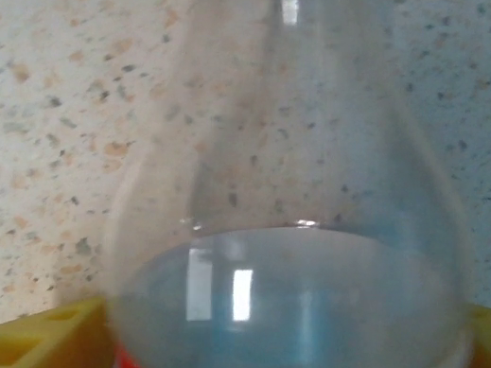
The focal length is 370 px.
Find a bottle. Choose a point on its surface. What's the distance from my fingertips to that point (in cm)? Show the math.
Where the fingertips would meet: at (264, 314), depth ≈ 9.3 cm
Bottle: at (288, 243), depth ≈ 9.7 cm
Forward = object depth - fingertip depth = 9.7 - 9.3 = 0.4 cm
Right of the fingertips ≈ 0.6 cm
Down from the fingertips ≈ -1.7 cm
Total distance = √(forward² + right² + down²) = √(0.4² + 0.6² + (-1.7)²) = 1.8 cm
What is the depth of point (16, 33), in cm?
7.9
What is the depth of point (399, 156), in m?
0.104
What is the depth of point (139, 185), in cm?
8.9
